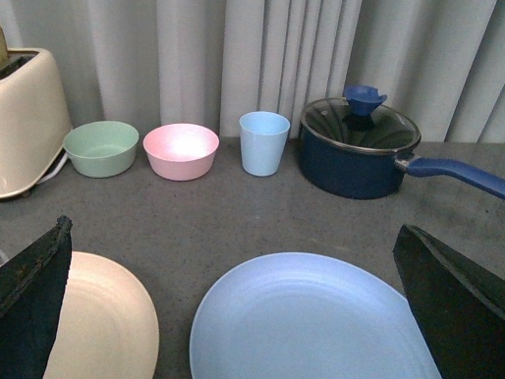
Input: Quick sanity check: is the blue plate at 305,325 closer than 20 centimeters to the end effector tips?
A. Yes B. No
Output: B
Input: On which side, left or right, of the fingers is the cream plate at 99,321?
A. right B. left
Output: B
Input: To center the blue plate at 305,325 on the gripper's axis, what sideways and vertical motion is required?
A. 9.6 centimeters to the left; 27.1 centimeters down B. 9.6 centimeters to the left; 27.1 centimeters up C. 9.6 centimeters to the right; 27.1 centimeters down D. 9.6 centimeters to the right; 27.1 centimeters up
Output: C
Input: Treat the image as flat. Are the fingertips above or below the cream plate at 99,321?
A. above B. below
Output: A
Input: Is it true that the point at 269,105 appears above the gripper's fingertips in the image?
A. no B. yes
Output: B
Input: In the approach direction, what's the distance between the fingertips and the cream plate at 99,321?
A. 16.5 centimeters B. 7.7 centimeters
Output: A
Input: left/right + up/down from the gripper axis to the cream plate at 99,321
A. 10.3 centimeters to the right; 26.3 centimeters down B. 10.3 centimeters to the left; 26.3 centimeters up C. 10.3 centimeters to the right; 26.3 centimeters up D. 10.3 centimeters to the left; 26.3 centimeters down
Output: D
